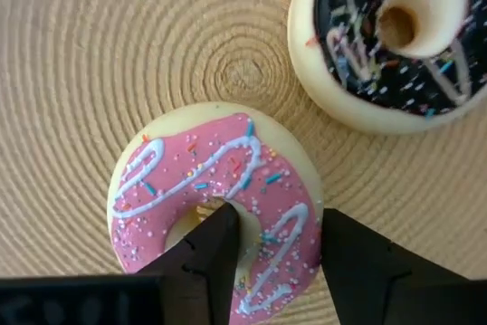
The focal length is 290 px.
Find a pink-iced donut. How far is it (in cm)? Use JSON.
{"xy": [214, 150], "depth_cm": 9.0}
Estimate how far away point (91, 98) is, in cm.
13.6
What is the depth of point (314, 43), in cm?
10.2
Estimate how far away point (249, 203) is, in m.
0.090
